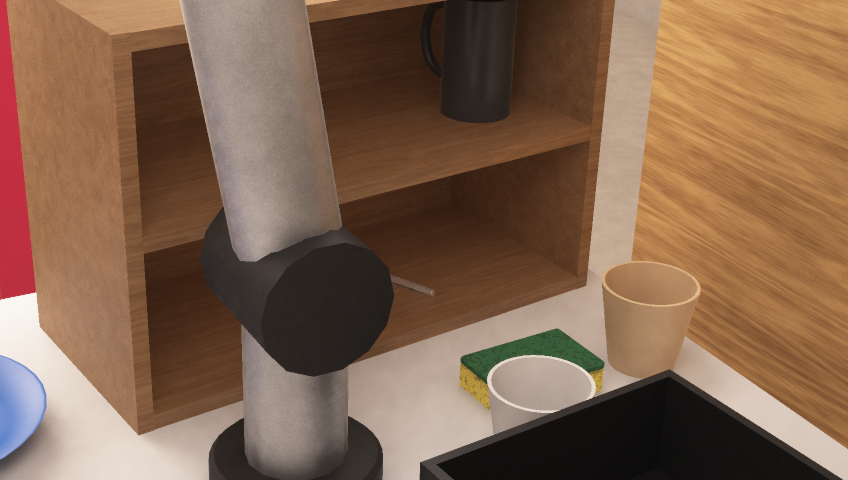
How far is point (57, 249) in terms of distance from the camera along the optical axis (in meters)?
1.090

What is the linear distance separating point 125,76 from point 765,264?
2.551 ft

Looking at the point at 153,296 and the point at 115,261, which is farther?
the point at 153,296

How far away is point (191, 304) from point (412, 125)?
256 millimetres

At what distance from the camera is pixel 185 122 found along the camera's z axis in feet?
3.873

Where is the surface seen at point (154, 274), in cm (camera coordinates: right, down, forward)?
(-25.0, 3.2, 123.1)

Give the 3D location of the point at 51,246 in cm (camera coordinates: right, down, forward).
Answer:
(-30.9, 0.5, 110.1)

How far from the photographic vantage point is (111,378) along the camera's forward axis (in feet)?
3.460

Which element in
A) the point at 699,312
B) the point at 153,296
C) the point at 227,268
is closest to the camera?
the point at 227,268

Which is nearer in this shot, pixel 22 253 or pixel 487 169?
pixel 487 169

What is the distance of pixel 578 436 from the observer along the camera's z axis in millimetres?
945

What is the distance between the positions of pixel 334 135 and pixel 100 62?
28.6cm

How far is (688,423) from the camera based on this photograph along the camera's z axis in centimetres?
97.4

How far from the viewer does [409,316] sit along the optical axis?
1.193 meters

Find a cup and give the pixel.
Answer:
(646,326)

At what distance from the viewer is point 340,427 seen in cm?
93.6

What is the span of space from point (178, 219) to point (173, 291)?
23.4 centimetres

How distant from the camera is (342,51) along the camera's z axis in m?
1.262
